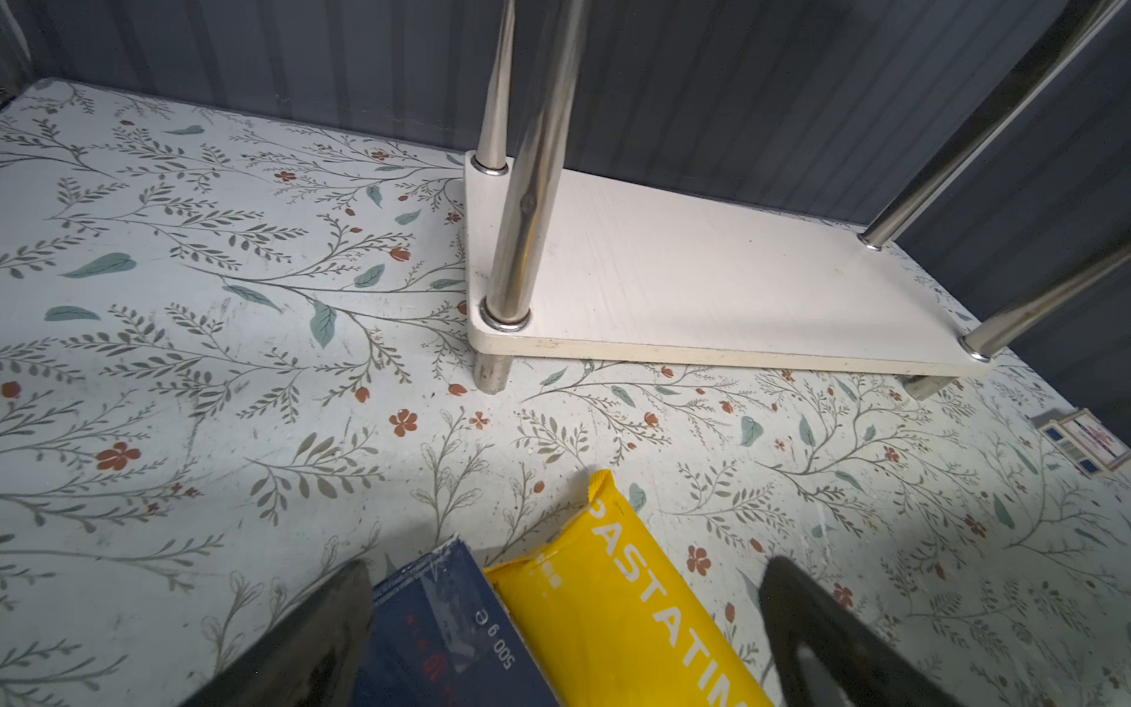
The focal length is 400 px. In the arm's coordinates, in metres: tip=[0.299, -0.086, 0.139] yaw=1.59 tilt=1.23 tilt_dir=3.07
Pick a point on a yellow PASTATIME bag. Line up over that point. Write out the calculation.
Yellow PASTATIME bag: pixel (626, 641)
Where the gripper would land: (503, 653)
Error right in the picture ≈ 0.058 m
Error up in the picture ≈ 0.008 m
Picture right, in the arm's axes = (cos(yaw), sin(yaw)) = (cos(1.59), sin(1.59)) = (-0.019, 1.000)
Picture up, in the arm's axes = (-sin(yaw), cos(yaw)) = (-1.000, -0.019)
Move = error right × picture right + error up × picture up = 0.058 × (-0.019, 1.000) + 0.008 × (-1.000, -0.019) = (-0.009, 0.058) m
Goal = tip + move = (0.299, -0.086) + (-0.009, 0.058) = (0.290, -0.028) m
Length of the move = √((-0.009)² + 0.058²) = 0.059 m
Lined up to begin with (within 0.02 m)? 0.059 ≥ 0.02, so no
